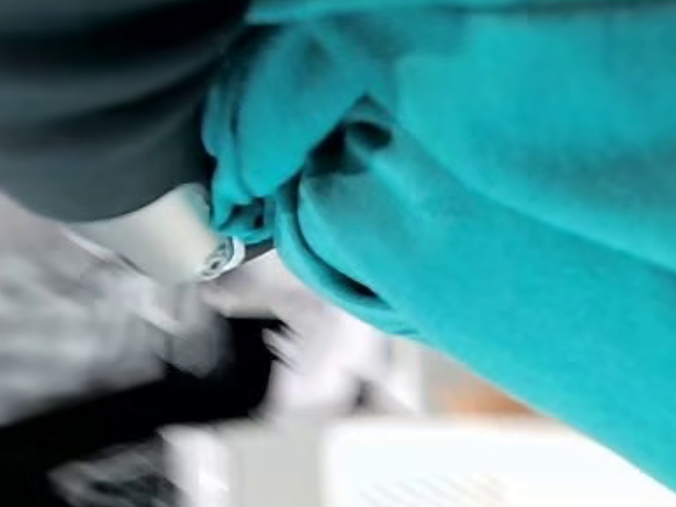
> Depth of pixel (56, 158) from the viewer? Answer in millimetres. A rough figure will do.
96
> Which object, the teal cloth seen at (641, 187) or pixel (75, 184), has more distance to the camera?
pixel (75, 184)
